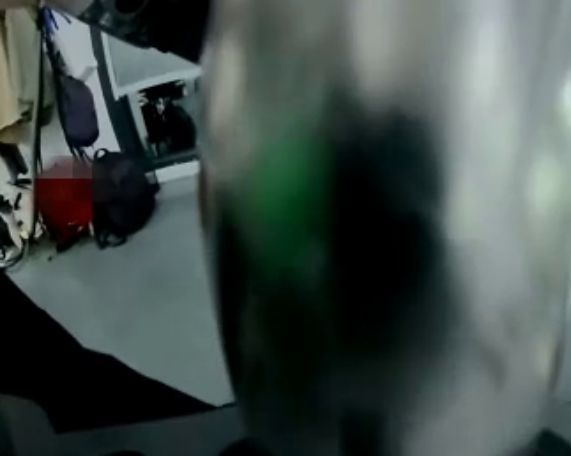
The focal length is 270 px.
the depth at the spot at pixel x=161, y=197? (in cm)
186.8 cm

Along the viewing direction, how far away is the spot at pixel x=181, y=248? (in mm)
1377 mm

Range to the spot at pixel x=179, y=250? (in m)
1.367 m

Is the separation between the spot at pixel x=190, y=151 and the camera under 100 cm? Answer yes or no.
no

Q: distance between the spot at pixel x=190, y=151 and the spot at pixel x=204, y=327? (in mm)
1520 mm

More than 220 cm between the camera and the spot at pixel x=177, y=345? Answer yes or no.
no

